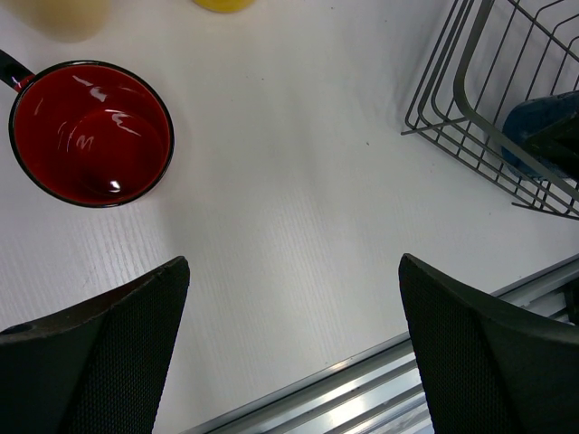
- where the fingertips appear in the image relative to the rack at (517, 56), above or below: below
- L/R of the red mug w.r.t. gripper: left
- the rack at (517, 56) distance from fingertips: 43.9 cm
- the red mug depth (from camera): 27.6 cm
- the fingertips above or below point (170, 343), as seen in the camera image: above
